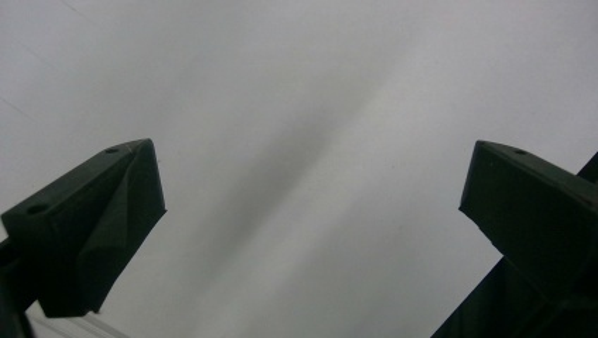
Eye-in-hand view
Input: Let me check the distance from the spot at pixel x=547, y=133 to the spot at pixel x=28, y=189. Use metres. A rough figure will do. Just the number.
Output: 0.31
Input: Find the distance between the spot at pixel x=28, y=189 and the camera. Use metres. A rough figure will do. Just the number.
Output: 0.17
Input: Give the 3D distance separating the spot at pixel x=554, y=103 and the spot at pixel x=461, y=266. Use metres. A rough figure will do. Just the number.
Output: 0.12
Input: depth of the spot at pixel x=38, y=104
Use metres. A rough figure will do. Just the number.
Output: 0.16
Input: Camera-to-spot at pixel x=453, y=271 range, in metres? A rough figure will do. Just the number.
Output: 0.20
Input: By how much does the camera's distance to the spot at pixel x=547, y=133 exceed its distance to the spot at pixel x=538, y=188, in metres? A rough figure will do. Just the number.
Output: 0.12
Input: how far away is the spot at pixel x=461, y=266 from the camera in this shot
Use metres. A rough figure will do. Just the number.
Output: 0.20
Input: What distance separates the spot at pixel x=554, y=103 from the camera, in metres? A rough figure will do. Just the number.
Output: 0.19
